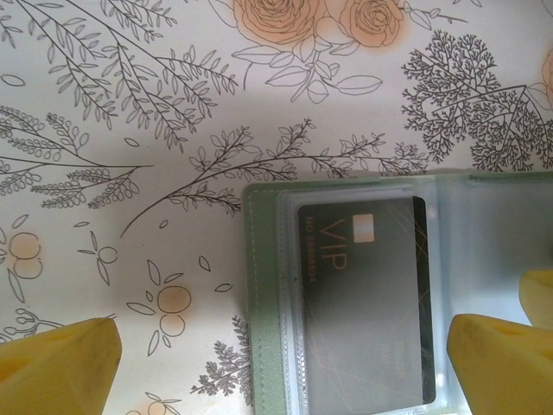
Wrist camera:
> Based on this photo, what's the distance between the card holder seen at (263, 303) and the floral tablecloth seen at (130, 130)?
0.085 metres or so.
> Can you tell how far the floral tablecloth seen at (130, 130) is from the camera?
About 0.130 metres from the camera.
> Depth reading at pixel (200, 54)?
Approximately 0.134 metres.
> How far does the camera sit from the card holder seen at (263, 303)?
Roughly 0.132 metres from the viewpoint.
